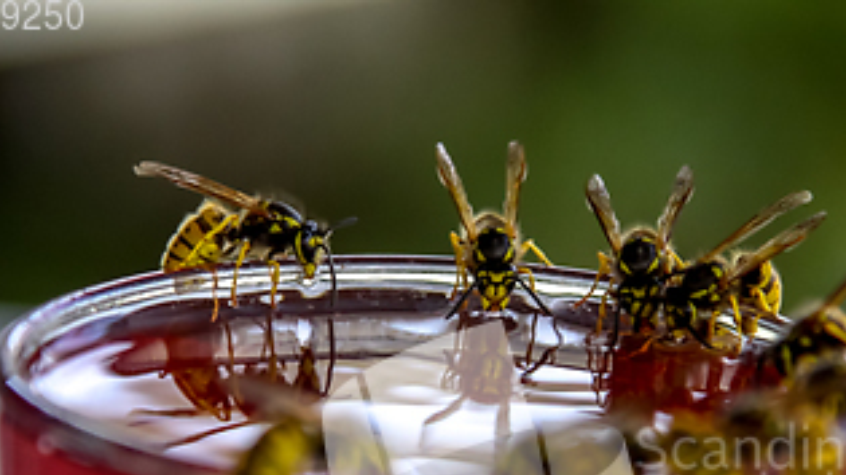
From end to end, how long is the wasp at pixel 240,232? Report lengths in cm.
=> 1.6 cm
